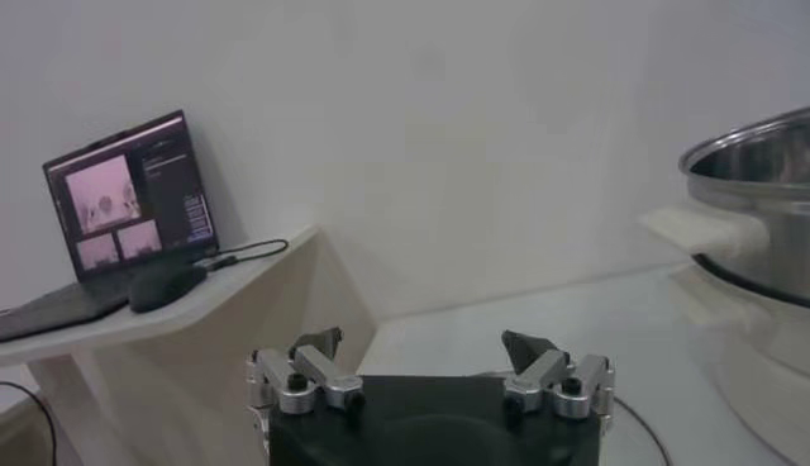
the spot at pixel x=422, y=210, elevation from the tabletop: 17 centimeters
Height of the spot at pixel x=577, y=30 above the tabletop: 36 centimeters
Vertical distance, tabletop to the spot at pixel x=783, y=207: 21 centimeters
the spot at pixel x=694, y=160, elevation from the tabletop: 21 centimeters
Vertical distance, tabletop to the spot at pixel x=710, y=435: 0 centimeters
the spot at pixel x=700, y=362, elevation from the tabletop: 0 centimeters
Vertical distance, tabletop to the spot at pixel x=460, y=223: 14 centimeters
